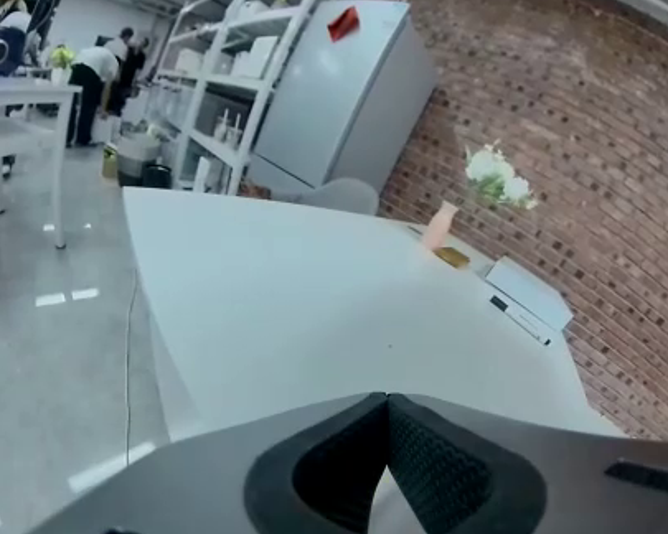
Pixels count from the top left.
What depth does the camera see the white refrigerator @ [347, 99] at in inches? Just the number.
35.9
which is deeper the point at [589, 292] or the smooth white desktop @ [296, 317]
point at [589, 292]
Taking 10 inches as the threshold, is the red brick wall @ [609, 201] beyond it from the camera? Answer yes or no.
Yes.
